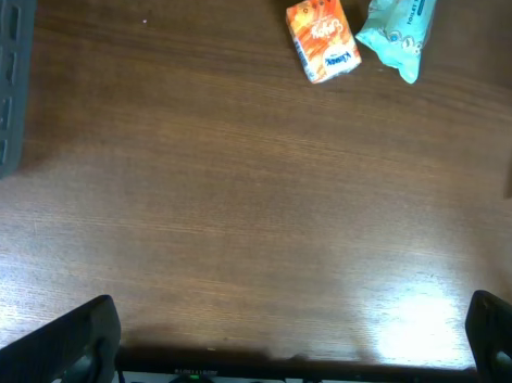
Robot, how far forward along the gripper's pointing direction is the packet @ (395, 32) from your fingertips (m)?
Around 0.30 m forward.

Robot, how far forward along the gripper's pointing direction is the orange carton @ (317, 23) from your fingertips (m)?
Around 0.31 m forward.

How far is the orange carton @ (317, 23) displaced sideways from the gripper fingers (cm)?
2 cm right, approximately.

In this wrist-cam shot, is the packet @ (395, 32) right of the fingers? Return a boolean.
True

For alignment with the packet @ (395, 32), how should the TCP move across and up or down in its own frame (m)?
Move the gripper 0.10 m right and 0.06 m up.

